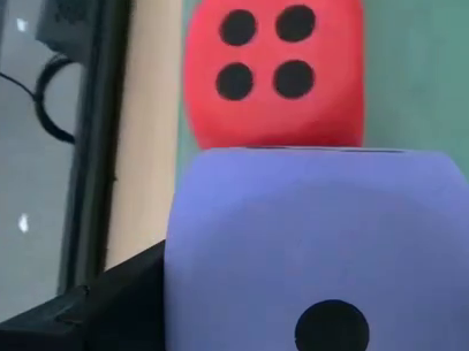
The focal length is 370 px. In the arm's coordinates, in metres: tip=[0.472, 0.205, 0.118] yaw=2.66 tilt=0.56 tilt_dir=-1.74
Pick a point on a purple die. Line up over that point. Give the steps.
Purple die: pixel (330, 276)
Spot straight below the gripper: (322, 248)
Offset right in the image ~ 0.005 m
Offset up in the image ~ -0.005 m
Image right, in the arm's axes = (cos(yaw), sin(yaw)) = (cos(2.66), sin(2.66)) = (-0.886, 0.463)
Image up, in the arm's axes = (-sin(yaw), cos(yaw)) = (-0.463, -0.886)
Move = offset right * image right + offset up * image up = 0.005 * (-0.886, 0.463) + (-0.005) * (-0.463, -0.886) = (-0.002, 0.007) m
New position = tip + move = (0.472, 0.205) + (-0.002, 0.007) = (0.470, 0.212) m
Distance to move = sqrt((-0.002)**2 + 0.007**2) = 0.007 m
Lined up already (within 0.02 m)? 0.007 < 0.02, so yes
